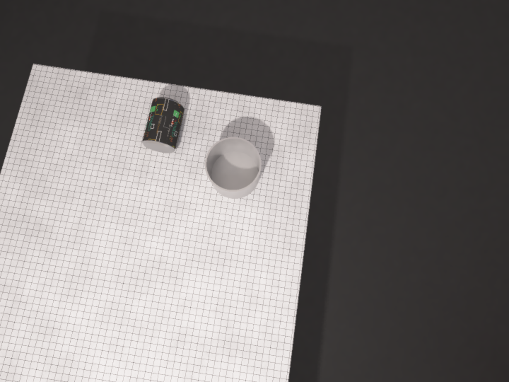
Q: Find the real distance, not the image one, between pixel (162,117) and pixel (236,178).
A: ~21.3 cm
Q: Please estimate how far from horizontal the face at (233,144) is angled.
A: ~89°
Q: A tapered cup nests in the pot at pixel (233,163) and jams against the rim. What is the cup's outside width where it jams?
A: ~11.1 cm
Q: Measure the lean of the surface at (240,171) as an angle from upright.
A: ~90°
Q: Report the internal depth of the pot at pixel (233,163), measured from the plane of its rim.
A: ~8.9 cm
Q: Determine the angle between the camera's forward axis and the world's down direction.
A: ~11°
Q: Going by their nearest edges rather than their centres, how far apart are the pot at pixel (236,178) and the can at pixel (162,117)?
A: ~8.6 cm
